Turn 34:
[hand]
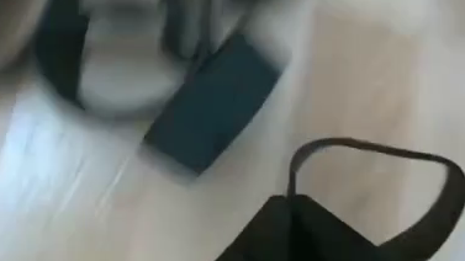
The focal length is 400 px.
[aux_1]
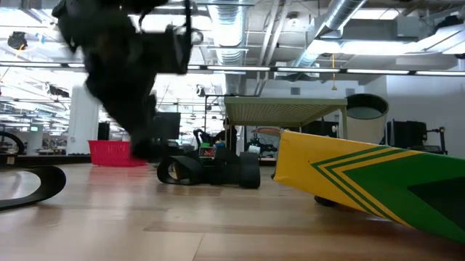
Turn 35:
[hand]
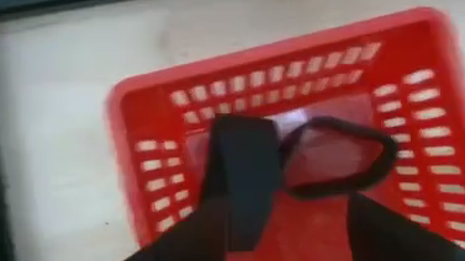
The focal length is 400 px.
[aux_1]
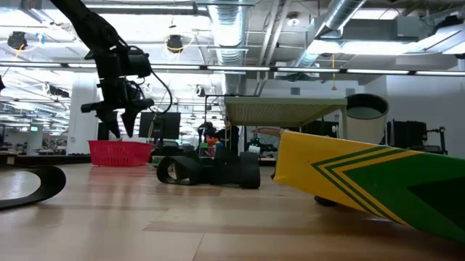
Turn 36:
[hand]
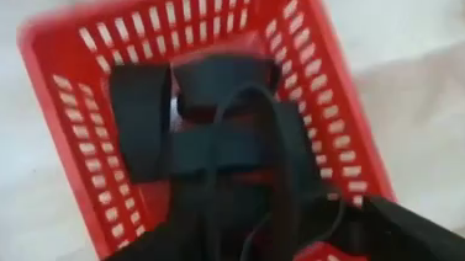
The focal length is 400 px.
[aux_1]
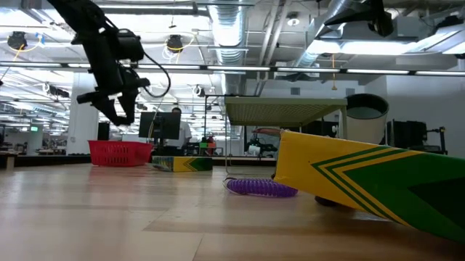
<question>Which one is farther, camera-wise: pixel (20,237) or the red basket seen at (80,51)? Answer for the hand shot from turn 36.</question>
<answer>pixel (20,237)</answer>
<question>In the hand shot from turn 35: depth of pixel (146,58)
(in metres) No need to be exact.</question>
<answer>0.19 meters</answer>
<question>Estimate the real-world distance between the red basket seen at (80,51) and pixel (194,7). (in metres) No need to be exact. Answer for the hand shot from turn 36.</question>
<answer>0.05 meters</answer>
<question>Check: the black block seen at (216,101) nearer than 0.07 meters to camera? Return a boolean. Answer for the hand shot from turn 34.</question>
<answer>false</answer>
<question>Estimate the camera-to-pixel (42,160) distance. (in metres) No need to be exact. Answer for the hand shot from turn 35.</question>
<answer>0.18 meters</answer>
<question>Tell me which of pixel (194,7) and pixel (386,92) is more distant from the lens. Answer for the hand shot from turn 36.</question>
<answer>pixel (386,92)</answer>
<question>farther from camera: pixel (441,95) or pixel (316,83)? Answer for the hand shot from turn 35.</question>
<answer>pixel (316,83)</answer>
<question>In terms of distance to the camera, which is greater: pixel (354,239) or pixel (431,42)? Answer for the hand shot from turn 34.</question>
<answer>pixel (431,42)</answer>
